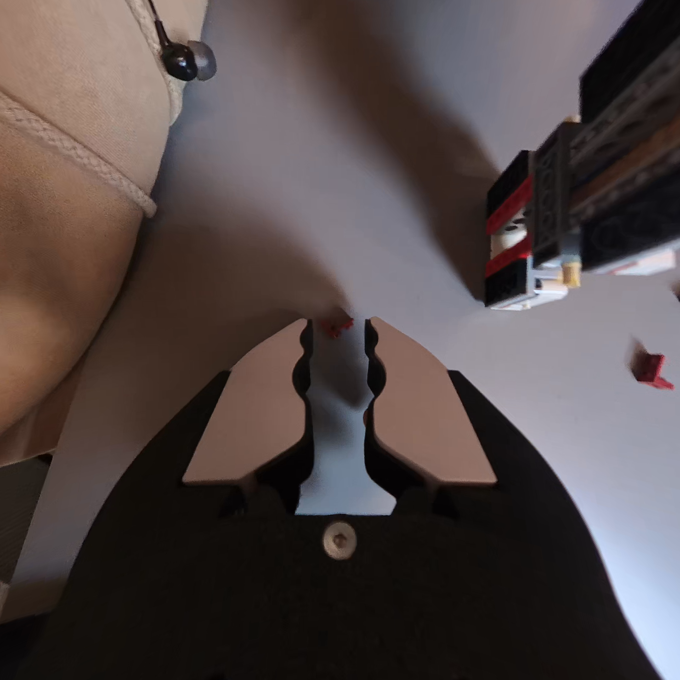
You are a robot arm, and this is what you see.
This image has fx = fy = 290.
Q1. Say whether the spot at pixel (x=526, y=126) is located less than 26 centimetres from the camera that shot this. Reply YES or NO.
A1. YES

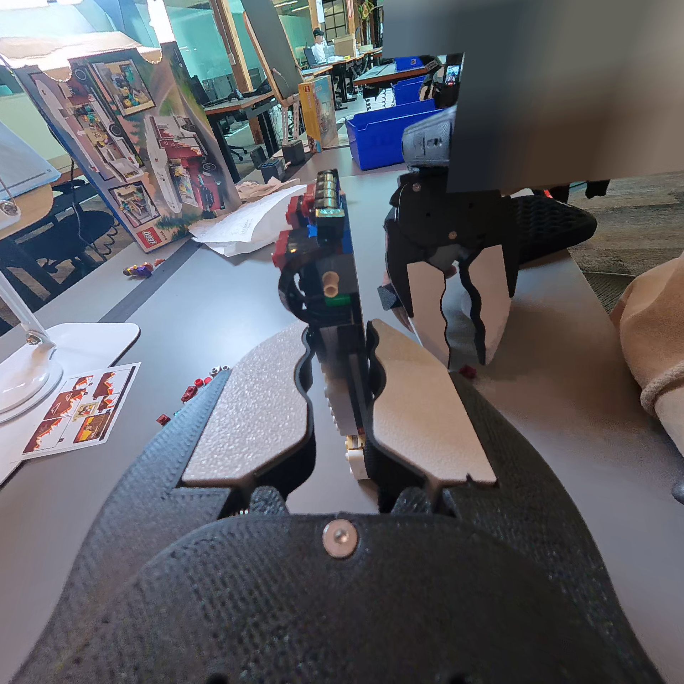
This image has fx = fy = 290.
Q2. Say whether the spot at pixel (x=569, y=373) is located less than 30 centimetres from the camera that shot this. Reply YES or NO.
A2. YES

